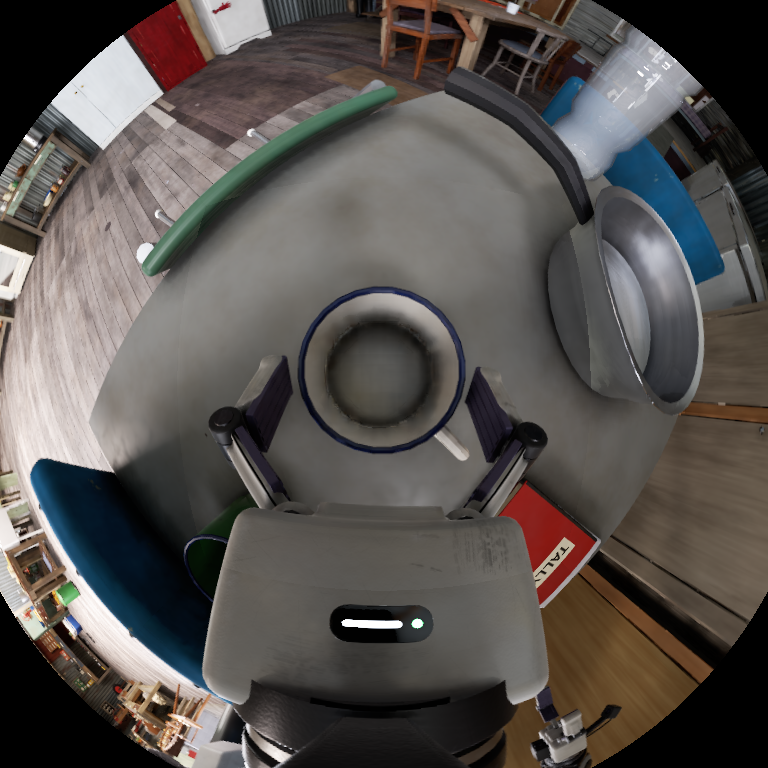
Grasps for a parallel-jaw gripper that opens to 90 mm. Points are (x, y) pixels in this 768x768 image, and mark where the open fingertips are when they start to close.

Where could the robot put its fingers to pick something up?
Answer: [[369, 281], [369, 339]]

